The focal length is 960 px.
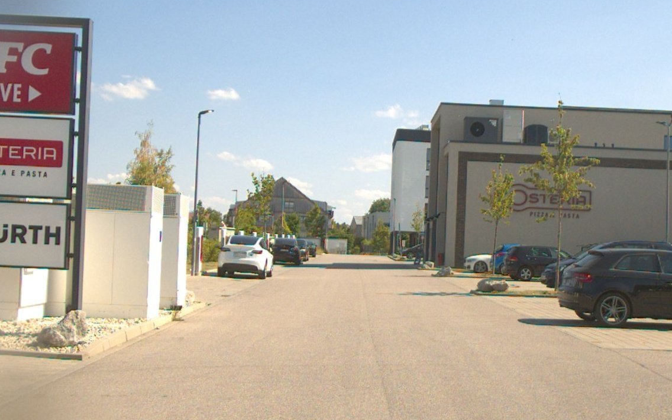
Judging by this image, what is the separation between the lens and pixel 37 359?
11978 millimetres

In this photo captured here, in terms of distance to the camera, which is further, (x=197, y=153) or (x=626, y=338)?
(x=197, y=153)

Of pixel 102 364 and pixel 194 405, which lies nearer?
pixel 194 405

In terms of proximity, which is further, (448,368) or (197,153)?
(197,153)

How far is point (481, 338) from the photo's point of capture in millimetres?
14818

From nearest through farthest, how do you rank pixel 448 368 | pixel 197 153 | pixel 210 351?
pixel 448 368 < pixel 210 351 < pixel 197 153

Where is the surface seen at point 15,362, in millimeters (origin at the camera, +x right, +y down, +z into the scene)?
(-3928, 1786, 11771)

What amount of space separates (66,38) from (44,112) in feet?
3.50

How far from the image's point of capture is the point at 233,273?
136ft

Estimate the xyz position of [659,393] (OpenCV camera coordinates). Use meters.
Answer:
(3.36, 1.81, 9.78)

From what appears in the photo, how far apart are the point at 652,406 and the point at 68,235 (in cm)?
1089

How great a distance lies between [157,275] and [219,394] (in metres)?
8.18

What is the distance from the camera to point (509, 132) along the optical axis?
56225mm

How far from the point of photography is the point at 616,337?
15220 mm

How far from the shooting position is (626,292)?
17.6 m

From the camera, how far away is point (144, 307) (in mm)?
16680

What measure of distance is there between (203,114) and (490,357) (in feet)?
86.3

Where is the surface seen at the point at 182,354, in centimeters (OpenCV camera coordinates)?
(-208, 186, 1296)

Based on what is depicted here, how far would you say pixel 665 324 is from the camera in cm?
1842

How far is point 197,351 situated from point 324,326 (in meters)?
4.03

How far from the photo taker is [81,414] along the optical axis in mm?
8377

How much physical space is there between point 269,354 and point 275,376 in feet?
6.91

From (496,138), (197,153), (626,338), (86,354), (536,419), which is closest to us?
(536,419)
